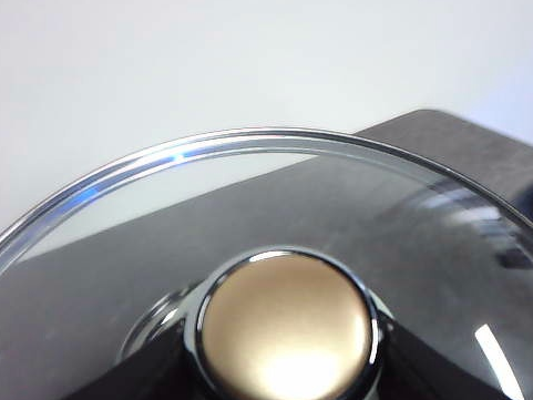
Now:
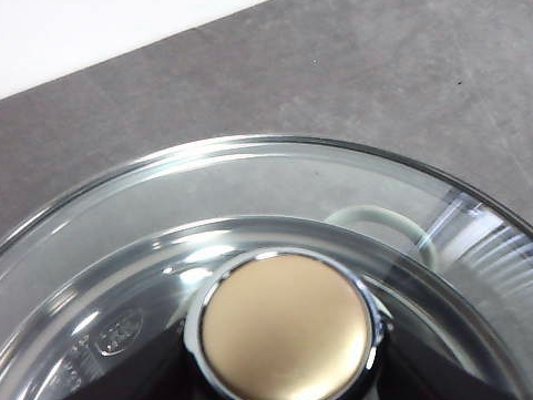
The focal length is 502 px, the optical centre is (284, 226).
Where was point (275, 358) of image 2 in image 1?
moved
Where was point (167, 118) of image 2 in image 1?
[218, 230]
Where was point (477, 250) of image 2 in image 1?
hidden
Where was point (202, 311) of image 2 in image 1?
moved
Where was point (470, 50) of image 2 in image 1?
hidden
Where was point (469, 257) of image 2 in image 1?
hidden
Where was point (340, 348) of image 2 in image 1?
moved
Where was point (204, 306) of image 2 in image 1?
moved
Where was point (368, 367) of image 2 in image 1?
moved
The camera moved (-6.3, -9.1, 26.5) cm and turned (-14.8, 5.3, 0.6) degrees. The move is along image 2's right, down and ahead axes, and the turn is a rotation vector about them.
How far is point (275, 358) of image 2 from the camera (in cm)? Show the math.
In image 1: it moved, so can't triangulate
Depth ≈ 10.1 cm
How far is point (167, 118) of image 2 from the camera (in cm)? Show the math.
In image 1: (218, 230)
Lens distortion: small
Corrected for the turn = (218, 230) rotated by (14.8, -5.3, -0.6) degrees = (166, 97)
Shift in y = 97 - 118 = -21 px
Pixels from centre = 97 - 226 = -129 px
Depth = (focal length * move down - pixels from centre * move ahead) / shift = (502 * (-9.1) - (-129) * 26.5) / (-21) = (-4568.2 - (-3418.5)) / (-21) = -1149.7 / (-21) = 54.7 cm
